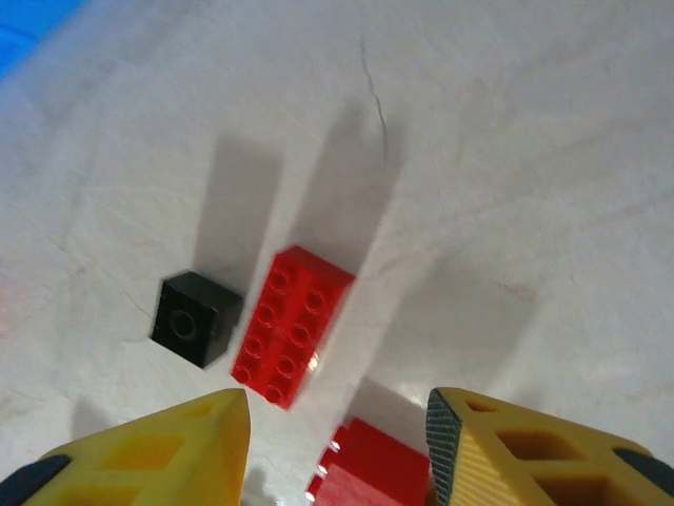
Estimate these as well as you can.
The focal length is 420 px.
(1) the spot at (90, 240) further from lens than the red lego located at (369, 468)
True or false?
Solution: true
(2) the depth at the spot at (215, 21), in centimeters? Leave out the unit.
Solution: 17.3
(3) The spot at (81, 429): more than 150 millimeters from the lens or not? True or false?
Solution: true
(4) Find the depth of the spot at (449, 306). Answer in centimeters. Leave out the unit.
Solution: 16.4
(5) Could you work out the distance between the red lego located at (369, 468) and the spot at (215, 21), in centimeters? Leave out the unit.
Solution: 19.5
